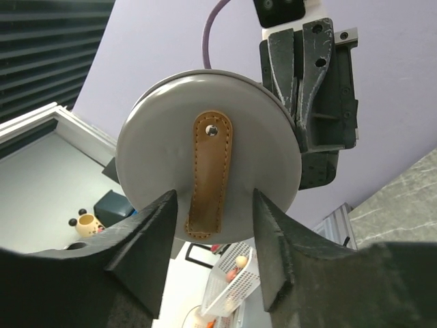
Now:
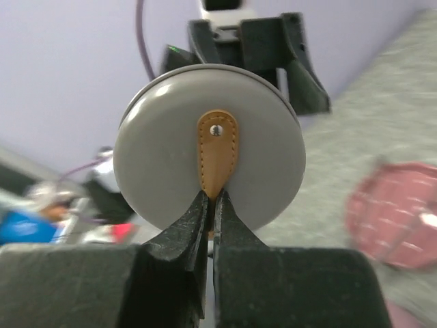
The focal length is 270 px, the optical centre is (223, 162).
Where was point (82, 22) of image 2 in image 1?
[199, 45]
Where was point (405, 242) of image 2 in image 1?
out of view
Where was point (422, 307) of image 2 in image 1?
out of view
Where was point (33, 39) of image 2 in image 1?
[161, 64]
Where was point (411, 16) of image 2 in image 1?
out of view
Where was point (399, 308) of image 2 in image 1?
out of view
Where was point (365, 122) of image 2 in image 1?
out of view
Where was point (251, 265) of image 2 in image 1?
on the gripper
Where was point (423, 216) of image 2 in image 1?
out of view
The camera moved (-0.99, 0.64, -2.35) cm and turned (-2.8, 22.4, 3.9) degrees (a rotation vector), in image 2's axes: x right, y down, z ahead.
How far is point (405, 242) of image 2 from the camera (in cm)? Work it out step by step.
Match in image 1: out of view, so can't triangulate
Estimated depth ≈ 44.1 cm
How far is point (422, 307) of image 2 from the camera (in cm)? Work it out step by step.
Match in image 1: out of view, so can't triangulate
Estimated depth ≈ 39.2 cm
